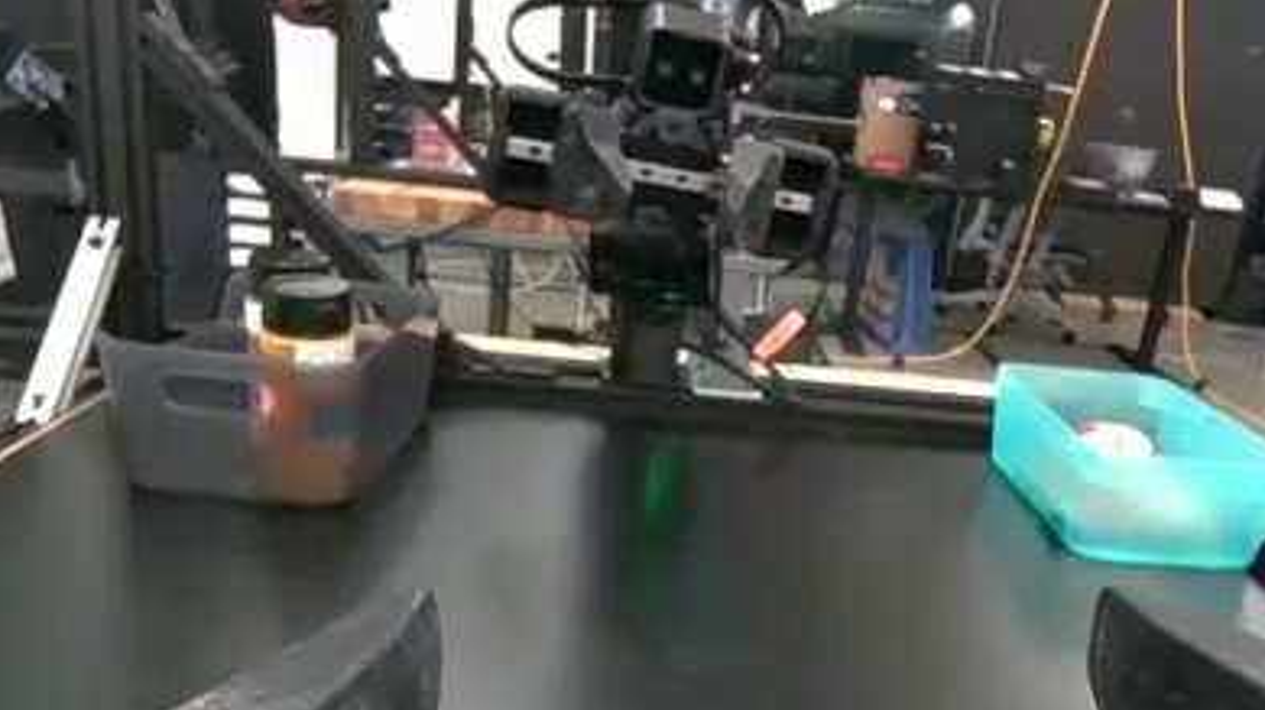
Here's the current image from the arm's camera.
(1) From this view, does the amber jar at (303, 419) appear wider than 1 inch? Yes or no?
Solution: yes
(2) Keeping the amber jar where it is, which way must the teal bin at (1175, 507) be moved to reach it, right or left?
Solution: left
